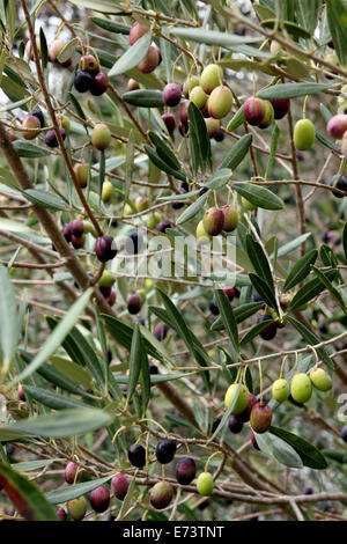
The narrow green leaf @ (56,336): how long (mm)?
about 53 mm
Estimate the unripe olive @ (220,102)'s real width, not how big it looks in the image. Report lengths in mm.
about 14 mm
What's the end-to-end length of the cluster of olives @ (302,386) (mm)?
about 37 mm
